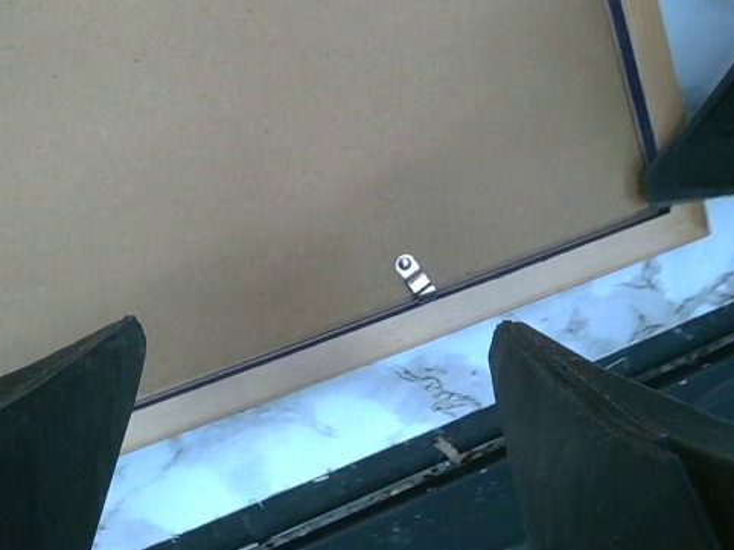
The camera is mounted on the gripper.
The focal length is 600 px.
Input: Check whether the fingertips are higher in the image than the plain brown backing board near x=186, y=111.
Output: no
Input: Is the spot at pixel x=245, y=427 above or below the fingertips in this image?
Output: below
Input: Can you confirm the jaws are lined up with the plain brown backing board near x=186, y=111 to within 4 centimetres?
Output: no
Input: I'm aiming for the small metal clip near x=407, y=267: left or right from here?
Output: right
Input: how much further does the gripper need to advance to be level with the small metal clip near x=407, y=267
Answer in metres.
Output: 0.079
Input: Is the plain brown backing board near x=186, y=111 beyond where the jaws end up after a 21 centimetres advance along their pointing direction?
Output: no
